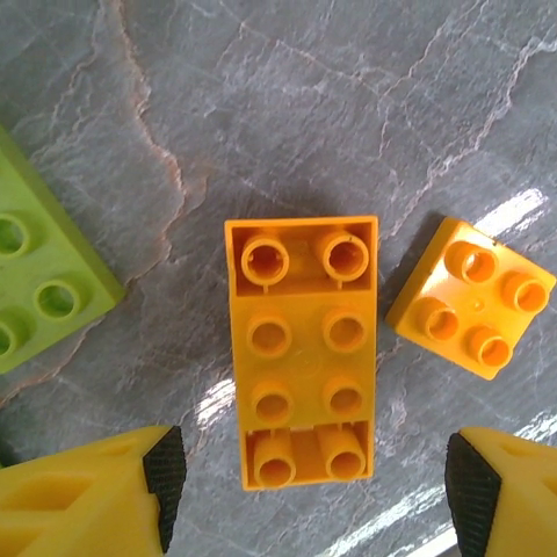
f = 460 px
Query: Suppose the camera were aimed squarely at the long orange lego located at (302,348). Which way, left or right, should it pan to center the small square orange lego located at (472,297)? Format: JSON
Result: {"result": "right"}
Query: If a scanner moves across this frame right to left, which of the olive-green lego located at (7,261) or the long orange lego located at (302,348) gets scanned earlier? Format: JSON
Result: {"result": "the long orange lego"}
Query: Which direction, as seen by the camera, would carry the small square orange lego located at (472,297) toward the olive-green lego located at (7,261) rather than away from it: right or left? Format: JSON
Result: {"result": "left"}
